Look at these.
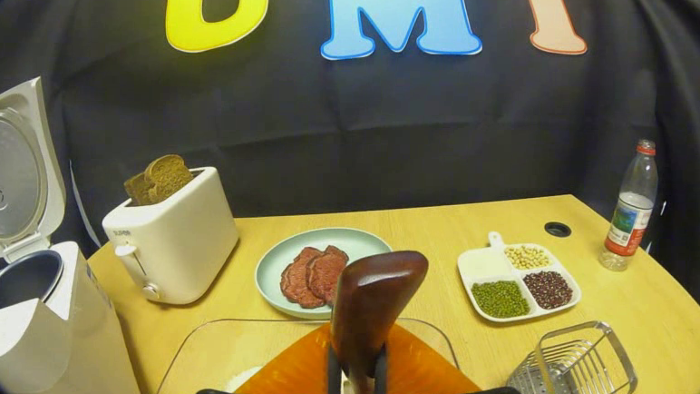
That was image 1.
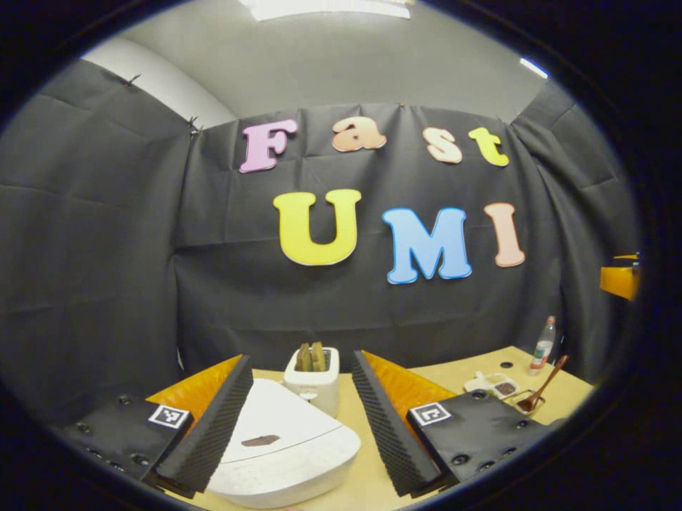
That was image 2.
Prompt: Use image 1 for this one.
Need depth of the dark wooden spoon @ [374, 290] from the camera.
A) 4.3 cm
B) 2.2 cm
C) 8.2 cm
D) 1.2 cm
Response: C)

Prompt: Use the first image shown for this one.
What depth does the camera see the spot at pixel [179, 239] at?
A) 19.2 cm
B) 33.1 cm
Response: B)

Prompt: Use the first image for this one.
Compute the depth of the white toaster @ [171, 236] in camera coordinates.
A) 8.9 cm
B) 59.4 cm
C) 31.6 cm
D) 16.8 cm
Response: C)

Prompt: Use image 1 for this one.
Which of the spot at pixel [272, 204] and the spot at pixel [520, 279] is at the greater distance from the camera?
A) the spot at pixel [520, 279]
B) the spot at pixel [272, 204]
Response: B)

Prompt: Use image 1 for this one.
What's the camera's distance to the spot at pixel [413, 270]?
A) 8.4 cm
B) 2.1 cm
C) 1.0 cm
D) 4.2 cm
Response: A)

